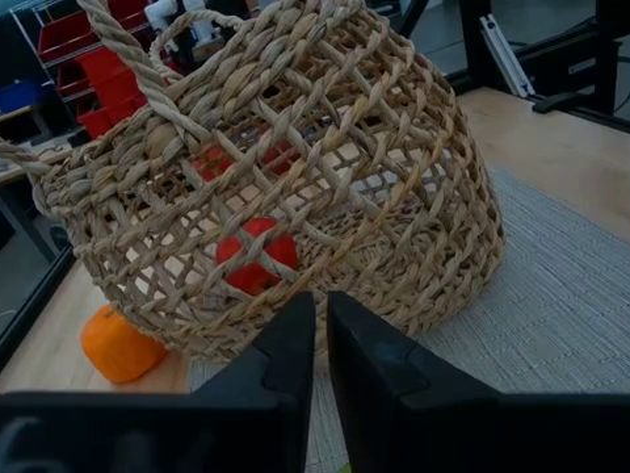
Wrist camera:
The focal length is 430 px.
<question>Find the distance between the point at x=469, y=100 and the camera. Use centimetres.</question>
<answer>Around 71.8 centimetres.</answer>
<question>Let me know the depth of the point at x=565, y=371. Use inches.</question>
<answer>Somewhere near 10.1 inches.</answer>
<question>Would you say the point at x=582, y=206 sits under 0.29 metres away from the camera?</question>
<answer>No.</answer>
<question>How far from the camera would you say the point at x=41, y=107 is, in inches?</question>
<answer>The camera is 132.9 inches from the point at x=41, y=107.</answer>
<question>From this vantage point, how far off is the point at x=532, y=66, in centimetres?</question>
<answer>Approximately 72.4 centimetres.</answer>
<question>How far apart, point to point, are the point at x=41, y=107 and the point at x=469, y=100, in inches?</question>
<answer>My estimate is 148.3 inches.</answer>
